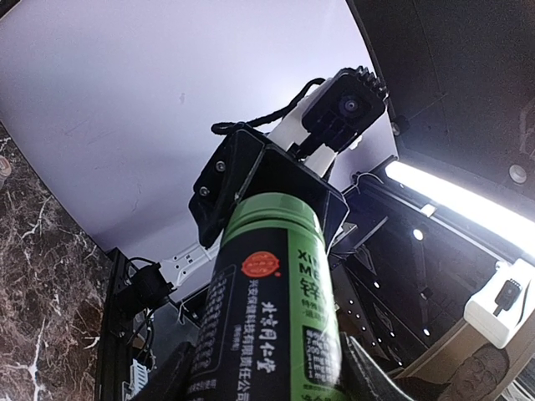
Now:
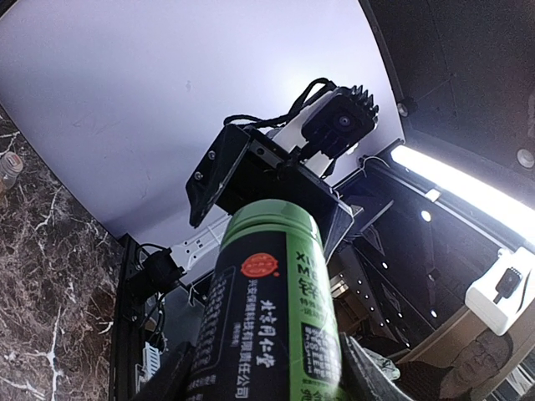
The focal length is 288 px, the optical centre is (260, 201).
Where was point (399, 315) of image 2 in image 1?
[392, 334]
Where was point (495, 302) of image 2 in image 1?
[495, 314]
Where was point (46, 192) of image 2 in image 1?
[34, 201]
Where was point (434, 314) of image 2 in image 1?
[427, 332]
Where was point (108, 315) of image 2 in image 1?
[94, 330]
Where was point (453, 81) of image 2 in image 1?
[445, 100]
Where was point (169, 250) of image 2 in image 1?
[158, 265]
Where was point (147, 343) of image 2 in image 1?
[135, 361]
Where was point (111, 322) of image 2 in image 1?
[98, 337]
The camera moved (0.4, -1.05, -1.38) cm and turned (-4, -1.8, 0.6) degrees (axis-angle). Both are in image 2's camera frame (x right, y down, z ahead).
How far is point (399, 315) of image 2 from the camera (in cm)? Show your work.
Same point in image 1: (392, 334)
Lens distortion: too large to triangulate
Depth ≈ 523.4 cm
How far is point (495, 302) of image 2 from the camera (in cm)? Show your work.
Same point in image 1: (495, 314)
Lens distortion: too large to triangulate
Depth ≈ 35.4 cm
